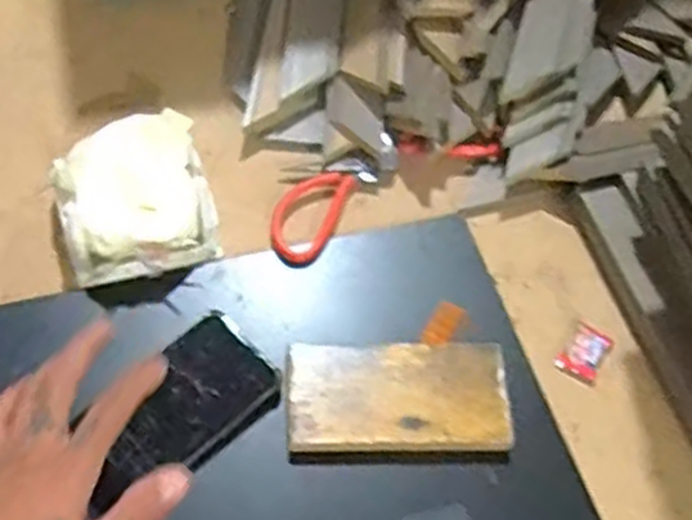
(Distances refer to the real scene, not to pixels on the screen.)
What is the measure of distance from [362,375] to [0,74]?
0.415m

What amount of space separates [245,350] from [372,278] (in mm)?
114

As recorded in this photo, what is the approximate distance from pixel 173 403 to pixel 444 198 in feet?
0.928

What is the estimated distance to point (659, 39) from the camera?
31.02 inches

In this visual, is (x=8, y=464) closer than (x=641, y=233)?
Yes

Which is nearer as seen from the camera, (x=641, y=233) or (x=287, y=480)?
(x=287, y=480)

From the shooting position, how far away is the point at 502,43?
72.7 cm

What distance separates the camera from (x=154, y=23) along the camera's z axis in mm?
770

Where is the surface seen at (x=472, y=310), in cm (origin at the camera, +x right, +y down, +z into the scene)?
(9.6, 3.9, 65.1)

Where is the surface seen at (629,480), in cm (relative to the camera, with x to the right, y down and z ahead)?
(19.6, 15.3, 59.4)

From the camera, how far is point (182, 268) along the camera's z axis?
63.8cm

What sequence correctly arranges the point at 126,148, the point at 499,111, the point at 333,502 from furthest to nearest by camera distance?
1. the point at 499,111
2. the point at 126,148
3. the point at 333,502

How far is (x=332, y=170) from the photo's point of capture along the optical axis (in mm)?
698

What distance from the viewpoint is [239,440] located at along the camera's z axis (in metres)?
0.571

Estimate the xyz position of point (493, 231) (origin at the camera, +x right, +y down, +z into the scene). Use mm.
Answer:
(117, -23, 687)

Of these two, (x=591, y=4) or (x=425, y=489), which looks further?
(x=591, y=4)

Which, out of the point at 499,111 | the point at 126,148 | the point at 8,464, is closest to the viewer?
the point at 8,464

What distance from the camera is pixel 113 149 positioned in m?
0.636

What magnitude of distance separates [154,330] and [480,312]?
0.244 meters

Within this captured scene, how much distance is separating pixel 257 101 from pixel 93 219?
0.581 feet

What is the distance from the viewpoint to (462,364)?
24.02 inches

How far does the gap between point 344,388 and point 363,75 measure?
27.5cm

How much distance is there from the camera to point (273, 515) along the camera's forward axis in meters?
0.547
